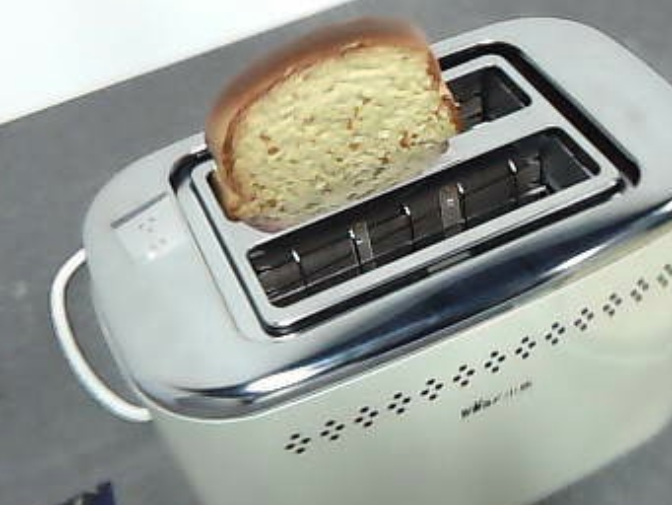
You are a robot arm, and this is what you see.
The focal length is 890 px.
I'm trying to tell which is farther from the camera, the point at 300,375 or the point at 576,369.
the point at 576,369
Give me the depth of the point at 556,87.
38.8 centimetres
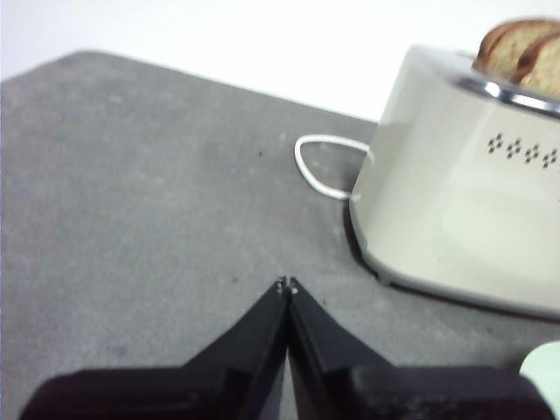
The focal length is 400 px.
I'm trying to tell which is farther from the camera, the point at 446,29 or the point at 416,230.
the point at 446,29
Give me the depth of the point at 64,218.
32.2 centimetres
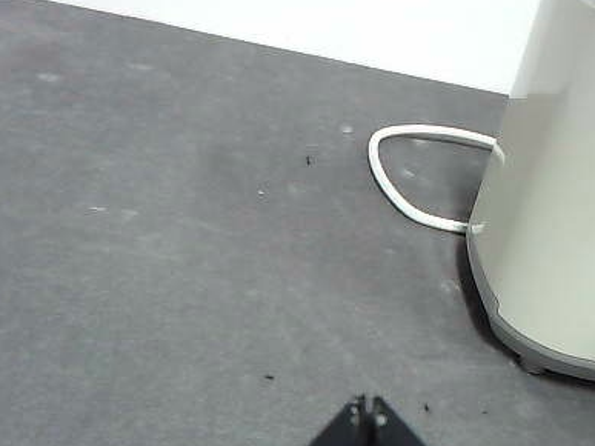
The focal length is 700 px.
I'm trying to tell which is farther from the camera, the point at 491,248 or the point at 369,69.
the point at 369,69
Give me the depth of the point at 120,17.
75.6 centimetres
